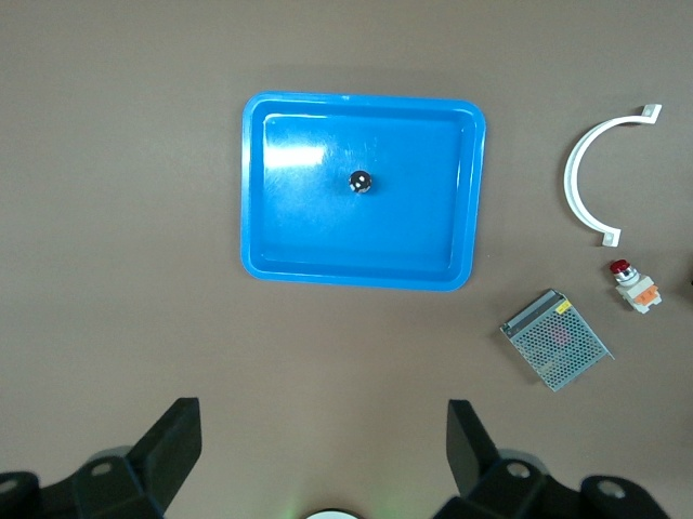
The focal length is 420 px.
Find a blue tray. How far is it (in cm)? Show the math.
Pixel: (397, 235)
Opposite edges: (241, 185), (477, 196)
Span in the image = √((477 − 241)² + (196 − 185)²) = 236 px
Actual span ≈ 33.2 cm
Distance from the camera = focal length × actual span / span in the image = 420 × 33.2 / 236 = 59.1 cm
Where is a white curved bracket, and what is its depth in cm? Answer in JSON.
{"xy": [651, 112], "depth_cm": 56.0}
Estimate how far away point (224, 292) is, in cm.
64.9
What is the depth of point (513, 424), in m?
0.67
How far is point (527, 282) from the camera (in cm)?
62.8
